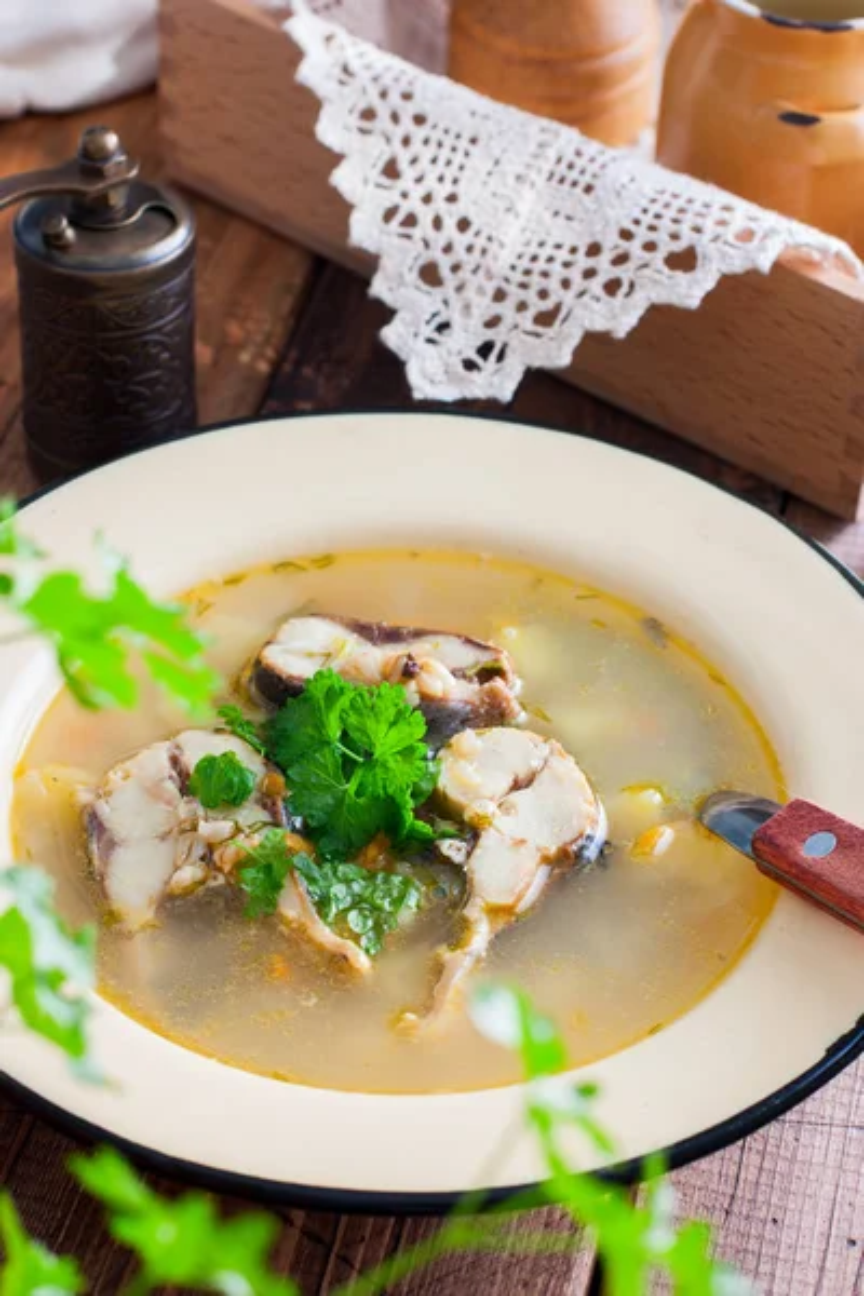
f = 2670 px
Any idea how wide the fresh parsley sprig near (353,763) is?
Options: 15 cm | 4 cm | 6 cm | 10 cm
4 cm

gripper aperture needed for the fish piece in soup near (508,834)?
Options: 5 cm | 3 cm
3 cm

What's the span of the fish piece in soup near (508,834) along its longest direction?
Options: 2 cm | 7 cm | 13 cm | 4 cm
7 cm

